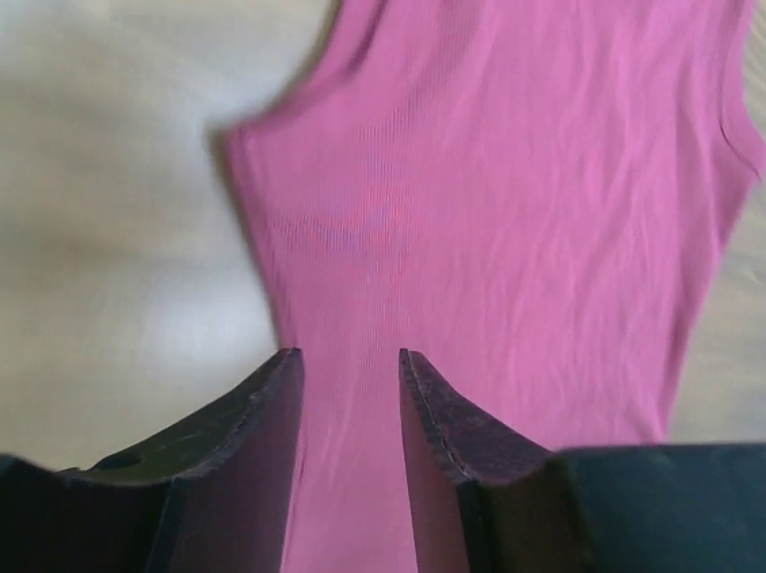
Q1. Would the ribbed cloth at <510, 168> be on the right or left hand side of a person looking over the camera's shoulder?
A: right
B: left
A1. A: right

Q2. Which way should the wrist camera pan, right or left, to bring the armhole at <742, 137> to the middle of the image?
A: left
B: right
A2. B: right

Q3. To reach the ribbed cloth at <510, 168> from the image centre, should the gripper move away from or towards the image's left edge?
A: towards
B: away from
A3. B: away from

